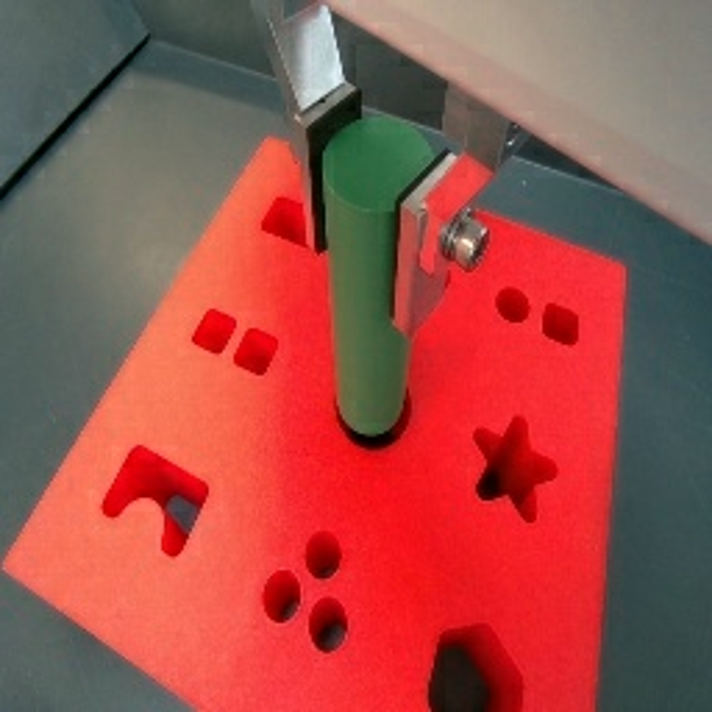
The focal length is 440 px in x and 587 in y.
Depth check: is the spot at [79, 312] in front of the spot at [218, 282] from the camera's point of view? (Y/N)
N

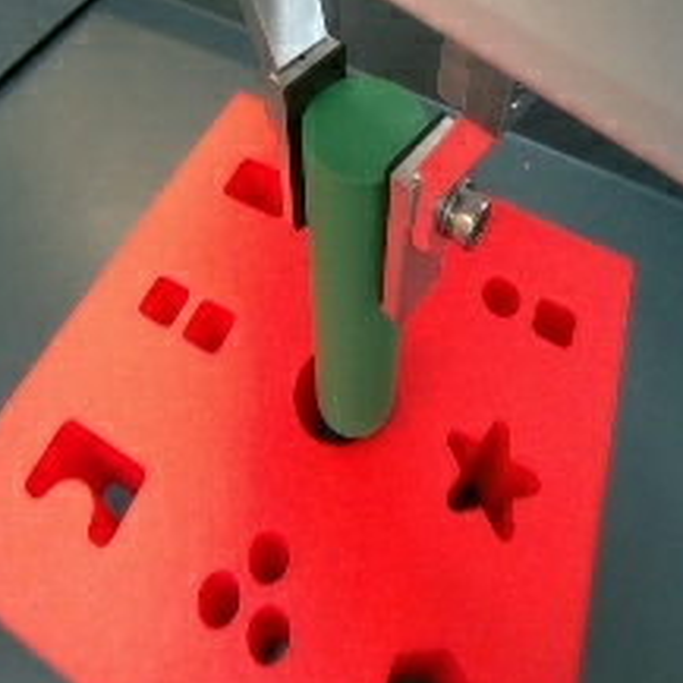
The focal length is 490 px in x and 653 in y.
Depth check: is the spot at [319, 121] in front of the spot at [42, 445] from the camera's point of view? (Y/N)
Y

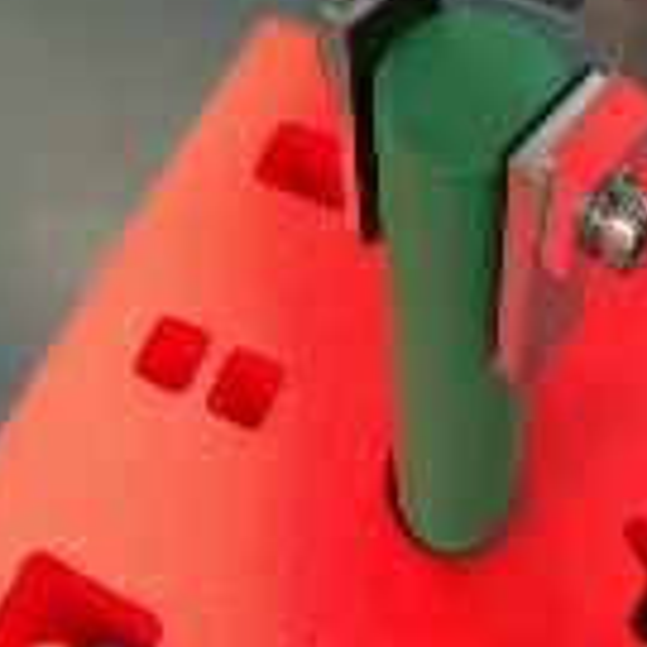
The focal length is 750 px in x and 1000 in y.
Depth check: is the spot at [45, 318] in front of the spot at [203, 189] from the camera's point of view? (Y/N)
N

